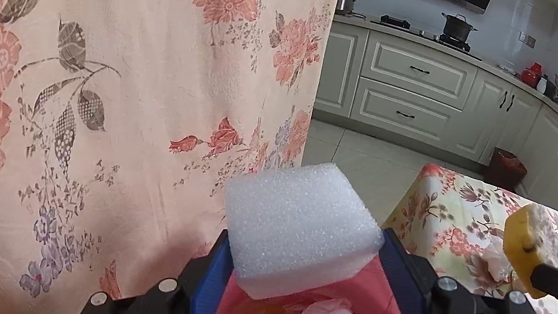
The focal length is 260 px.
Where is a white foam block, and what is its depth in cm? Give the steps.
Pixel: (301, 231)
Edges: (229, 240), (373, 218)
Apparent size = sqrt((373 - 229)^2 + (240 - 218)^2) = 146 px
Physical size ≈ 6.9 cm
Depth = focal length * physical size / apparent size = 260 * 6.9 / 146 = 12.3 cm
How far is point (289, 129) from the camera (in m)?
0.505
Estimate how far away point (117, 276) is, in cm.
15.6
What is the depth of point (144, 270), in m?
0.200
